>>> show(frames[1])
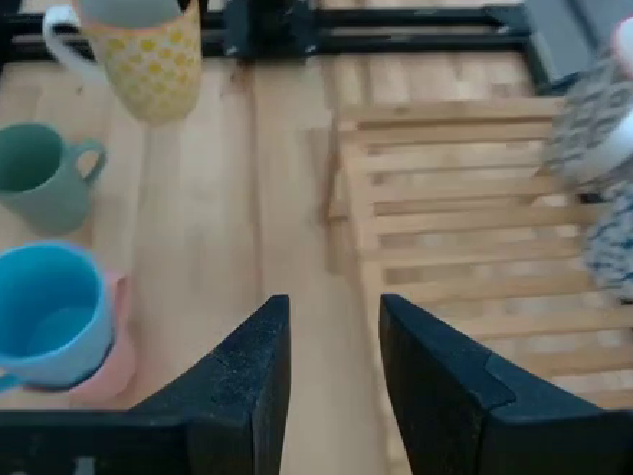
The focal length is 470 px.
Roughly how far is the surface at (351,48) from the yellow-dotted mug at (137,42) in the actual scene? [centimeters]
Best guess: 40.7 cm.

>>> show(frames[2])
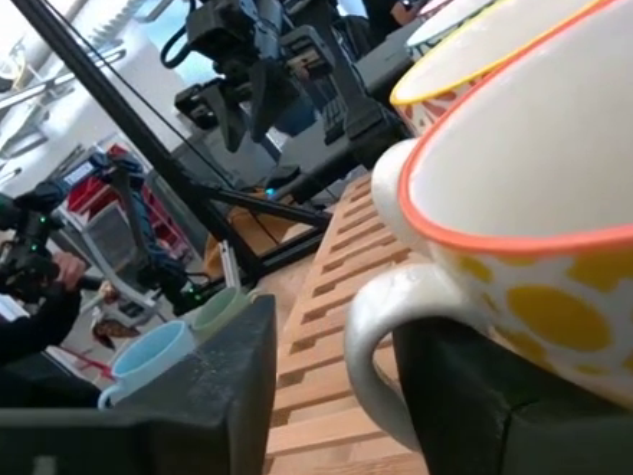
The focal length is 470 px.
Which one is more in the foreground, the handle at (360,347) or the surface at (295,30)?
Should be the handle at (360,347).

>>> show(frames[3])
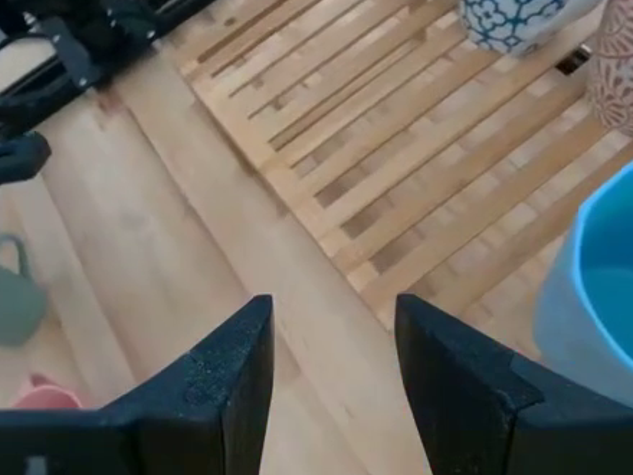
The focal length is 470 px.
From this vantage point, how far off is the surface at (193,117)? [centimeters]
About 55.2 cm from the camera.

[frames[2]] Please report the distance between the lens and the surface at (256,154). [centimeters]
Close to 170.1 cm.

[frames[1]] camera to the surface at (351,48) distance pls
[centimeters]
65.6 cm from the camera.

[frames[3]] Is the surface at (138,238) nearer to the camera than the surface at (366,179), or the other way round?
The surface at (366,179), it seems.

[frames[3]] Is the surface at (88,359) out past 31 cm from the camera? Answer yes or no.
yes

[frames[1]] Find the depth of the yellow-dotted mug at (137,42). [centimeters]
The depth is 31.3 cm.

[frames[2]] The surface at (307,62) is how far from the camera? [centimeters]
That's 47.1 cm.

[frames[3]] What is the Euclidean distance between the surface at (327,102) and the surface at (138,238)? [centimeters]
Best guess: 29.1 cm.

